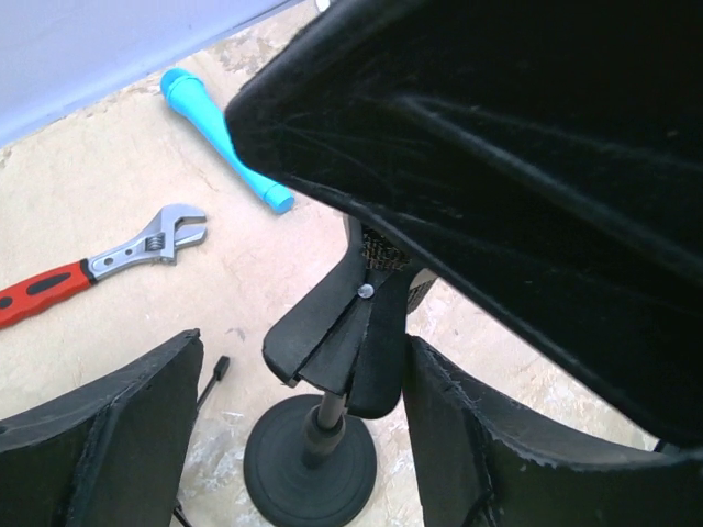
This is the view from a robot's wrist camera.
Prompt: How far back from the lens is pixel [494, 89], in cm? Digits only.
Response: 5.0

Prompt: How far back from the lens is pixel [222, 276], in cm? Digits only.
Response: 47.1

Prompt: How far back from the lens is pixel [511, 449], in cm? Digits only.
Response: 6.7

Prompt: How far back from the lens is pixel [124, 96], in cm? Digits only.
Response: 58.6

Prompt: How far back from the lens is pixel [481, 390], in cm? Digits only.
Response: 10.1

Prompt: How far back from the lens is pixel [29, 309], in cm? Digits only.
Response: 41.6

